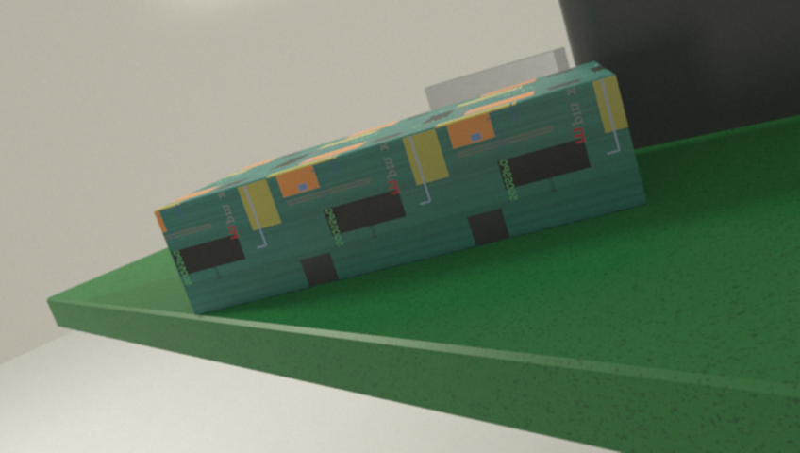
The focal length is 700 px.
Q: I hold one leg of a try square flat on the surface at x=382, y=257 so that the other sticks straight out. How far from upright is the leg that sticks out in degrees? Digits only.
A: 90
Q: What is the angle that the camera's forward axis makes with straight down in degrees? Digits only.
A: 78
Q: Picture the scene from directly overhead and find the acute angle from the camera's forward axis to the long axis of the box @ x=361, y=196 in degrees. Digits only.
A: 74
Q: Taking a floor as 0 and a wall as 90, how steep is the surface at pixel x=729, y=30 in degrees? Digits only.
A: 90
